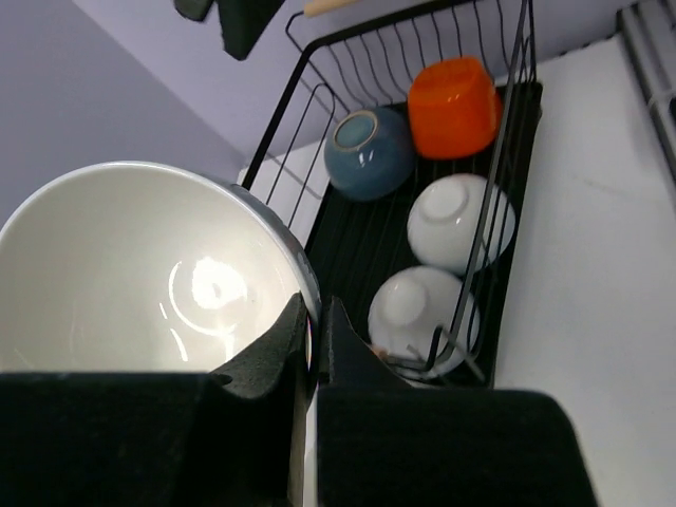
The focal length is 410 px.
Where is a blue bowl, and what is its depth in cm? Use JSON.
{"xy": [370, 152], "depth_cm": 54.2}
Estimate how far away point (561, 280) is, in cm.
45.6
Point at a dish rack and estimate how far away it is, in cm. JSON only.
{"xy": [362, 66], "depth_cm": 62.8}
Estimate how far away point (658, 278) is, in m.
0.410
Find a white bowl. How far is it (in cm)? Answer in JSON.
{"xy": [445, 211], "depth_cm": 42.7}
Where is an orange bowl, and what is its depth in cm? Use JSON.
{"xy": [454, 100], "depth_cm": 46.6}
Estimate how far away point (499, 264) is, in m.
0.460
